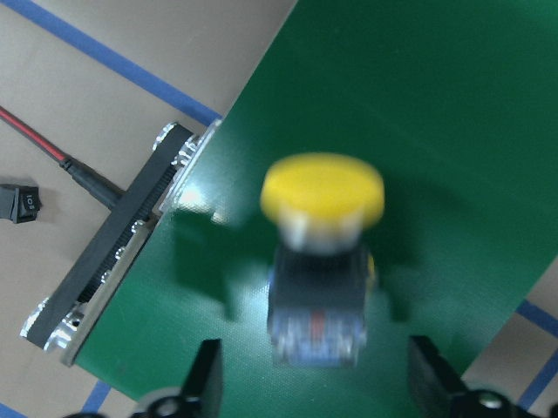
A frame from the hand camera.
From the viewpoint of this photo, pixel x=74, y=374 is 26.5 cm away.
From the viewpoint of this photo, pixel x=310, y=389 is 18.4 cm away.
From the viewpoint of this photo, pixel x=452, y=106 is 16.5 cm away.
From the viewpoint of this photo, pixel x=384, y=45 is 16.3 cm away.
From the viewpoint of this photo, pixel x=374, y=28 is 16.2 cm away.
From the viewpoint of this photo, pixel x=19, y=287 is 25.7 cm away.
